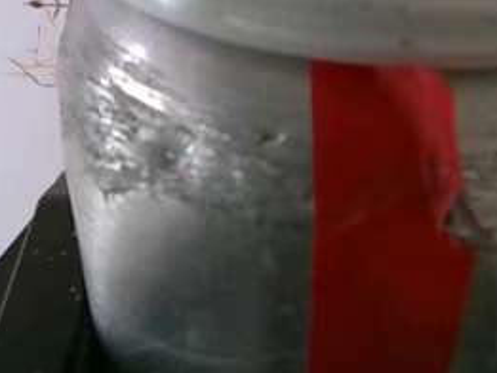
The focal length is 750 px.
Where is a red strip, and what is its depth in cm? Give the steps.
Position in the image: (377, 337)
Edges: (311, 318), (459, 325)
Size in pixels = √((459 − 311)² + (325 − 318)²) = 148 px
Real size ≈ 1.1 cm
Distance from the camera = focal length × real size / size in pixels = 750 × 1.1 / 148 = 5.6 cm
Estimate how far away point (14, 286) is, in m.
0.067
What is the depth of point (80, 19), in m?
0.061
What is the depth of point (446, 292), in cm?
5.6
